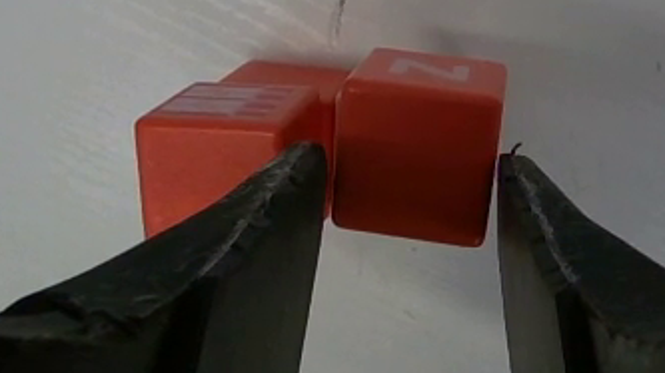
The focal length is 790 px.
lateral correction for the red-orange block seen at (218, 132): left
